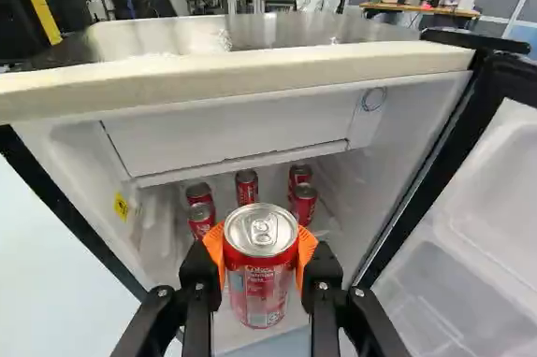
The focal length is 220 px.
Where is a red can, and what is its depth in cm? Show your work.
Pixel: (305, 193)
Opposite edges: (292, 203), (315, 205)
Size in the image = √((315 − 292)² + (205 − 203)²) = 23 px
Actual size ≈ 5.2 cm
Depth = focal length × actual size / size in the image = 220 × 5.2 / 23 = 49.7 cm
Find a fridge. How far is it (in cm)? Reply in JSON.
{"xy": [421, 135], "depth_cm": 30.0}
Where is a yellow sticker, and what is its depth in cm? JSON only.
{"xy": [120, 206], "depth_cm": 28.3}
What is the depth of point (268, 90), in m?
0.192
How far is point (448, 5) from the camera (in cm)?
203.7
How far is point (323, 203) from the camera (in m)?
0.609
